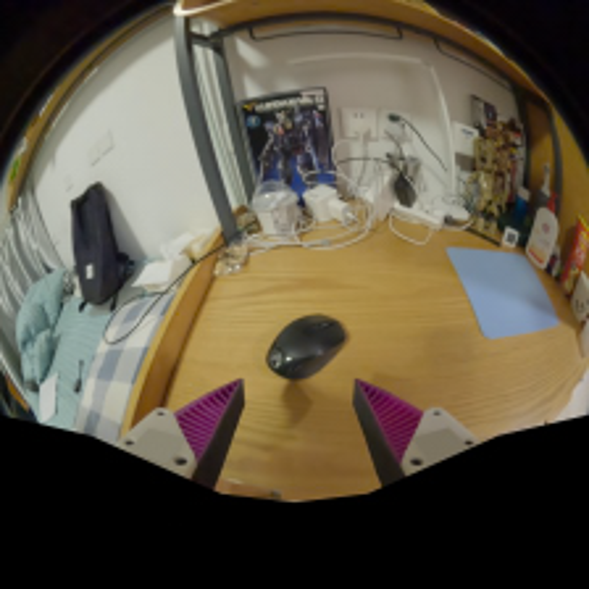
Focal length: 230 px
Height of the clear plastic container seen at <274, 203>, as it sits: 10.3 cm.
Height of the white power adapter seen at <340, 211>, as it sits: 4.5 cm.
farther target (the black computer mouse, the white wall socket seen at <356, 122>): The white wall socket.
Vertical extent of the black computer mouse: 3.6 cm.
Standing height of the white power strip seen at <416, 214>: 3.6 cm.
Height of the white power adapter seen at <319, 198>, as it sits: 6.5 cm.
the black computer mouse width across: 6.1 cm.
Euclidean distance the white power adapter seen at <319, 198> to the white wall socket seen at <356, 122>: 23.7 cm.
